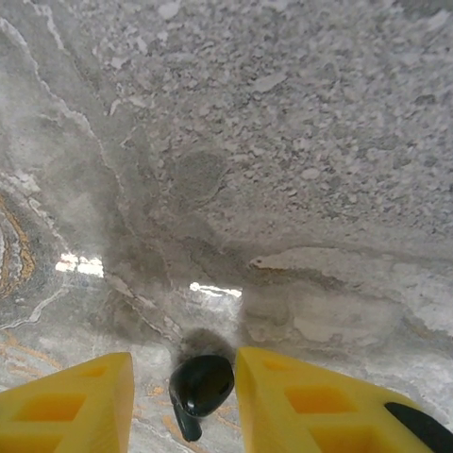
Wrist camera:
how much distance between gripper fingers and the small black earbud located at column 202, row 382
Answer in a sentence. The Euclidean distance from the gripper fingertips to the small black earbud located at column 202, row 382 is 7 millimetres.
